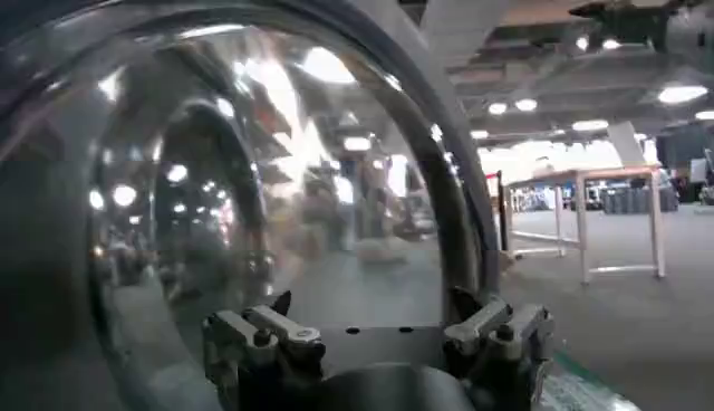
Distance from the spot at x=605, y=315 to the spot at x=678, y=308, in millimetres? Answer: 354 millimetres
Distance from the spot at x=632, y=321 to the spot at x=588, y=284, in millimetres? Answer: 822 millimetres
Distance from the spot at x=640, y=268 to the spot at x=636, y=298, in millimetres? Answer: 727 millimetres
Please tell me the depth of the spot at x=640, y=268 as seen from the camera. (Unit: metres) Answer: 2.724 metres
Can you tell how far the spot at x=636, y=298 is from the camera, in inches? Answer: 85.3 inches
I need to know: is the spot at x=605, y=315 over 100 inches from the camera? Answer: no
